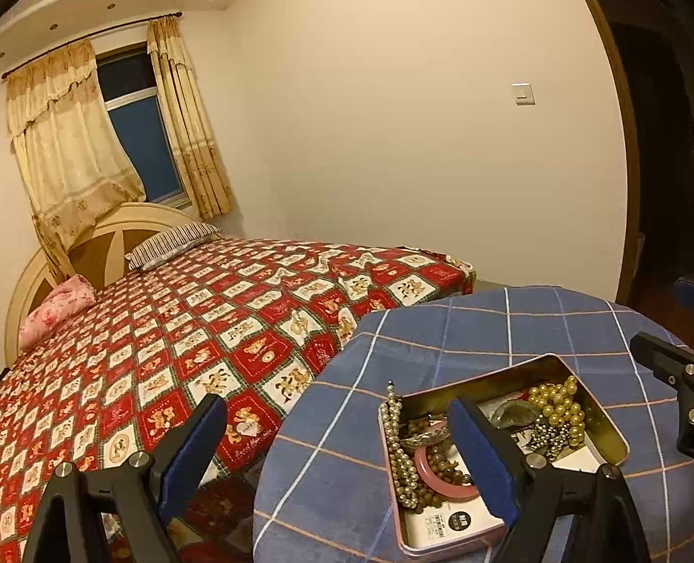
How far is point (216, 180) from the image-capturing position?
2.050m

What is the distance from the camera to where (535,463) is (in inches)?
2.43

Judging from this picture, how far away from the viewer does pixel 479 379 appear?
10.42 inches

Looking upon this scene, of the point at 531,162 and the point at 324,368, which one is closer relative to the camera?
the point at 324,368

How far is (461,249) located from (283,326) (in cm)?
131.3

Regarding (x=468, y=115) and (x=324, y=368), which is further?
(x=468, y=115)

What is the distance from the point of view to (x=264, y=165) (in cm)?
241.6

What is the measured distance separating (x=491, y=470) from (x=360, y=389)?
286 mm

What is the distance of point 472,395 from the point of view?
27.3cm

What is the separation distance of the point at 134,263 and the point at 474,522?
1.910 meters

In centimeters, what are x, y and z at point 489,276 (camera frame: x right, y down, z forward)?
(77.5, -4.4, 150.9)

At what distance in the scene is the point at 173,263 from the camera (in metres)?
1.480

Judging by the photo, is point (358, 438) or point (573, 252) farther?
point (573, 252)

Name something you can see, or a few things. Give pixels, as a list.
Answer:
- pink bangle (436,480)
- pearl strand (397,446)

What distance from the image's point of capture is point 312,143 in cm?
195.9

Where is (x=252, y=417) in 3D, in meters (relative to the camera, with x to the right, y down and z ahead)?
(-0.122, 0.173, 0.345)

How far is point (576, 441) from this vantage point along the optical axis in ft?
0.617

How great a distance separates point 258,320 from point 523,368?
0.455 meters
